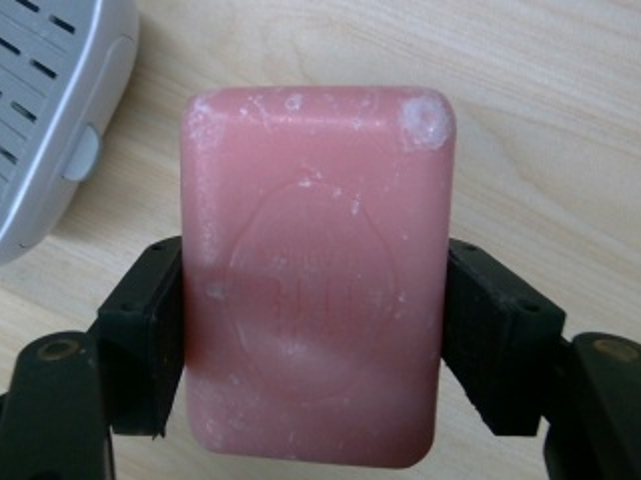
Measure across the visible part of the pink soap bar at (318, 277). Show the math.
True size ≈ 4.8 cm
Opposite edges: (185, 277), (445, 277)
Apparent size = 445 − 185 = 260 px
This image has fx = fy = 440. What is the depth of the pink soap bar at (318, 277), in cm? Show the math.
Depth = focal length × true size / apparent size = 440 × 4.8 / 260 = 8.1 cm
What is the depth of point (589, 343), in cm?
6.8
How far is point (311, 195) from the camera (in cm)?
7.6
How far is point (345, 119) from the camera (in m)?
0.074
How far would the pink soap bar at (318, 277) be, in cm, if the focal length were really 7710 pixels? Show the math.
Depth = focal length × true size / apparent size = 7710 × 4.8 / 260 = 142.3 cm
